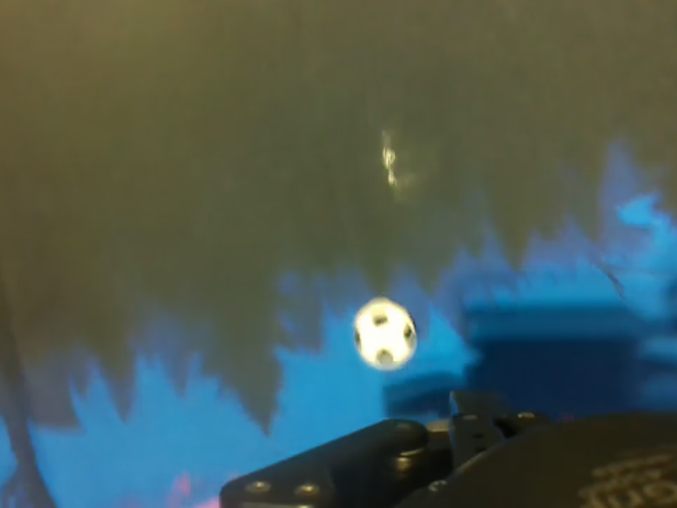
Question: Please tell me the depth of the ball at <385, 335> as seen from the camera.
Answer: Around 35.4 centimetres.

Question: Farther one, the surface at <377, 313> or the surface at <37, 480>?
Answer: Farther: the surface at <37, 480>

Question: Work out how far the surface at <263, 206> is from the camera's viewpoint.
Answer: Approximately 39.2 centimetres.

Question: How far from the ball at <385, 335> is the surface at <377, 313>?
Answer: It's about 1.4 centimetres.

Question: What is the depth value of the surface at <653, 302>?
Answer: Roughly 36.2 centimetres.

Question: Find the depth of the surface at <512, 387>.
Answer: Roughly 37.4 centimetres.

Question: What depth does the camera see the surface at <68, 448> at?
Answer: The depth is 41.4 centimetres.

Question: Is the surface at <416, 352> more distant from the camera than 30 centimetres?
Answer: Yes

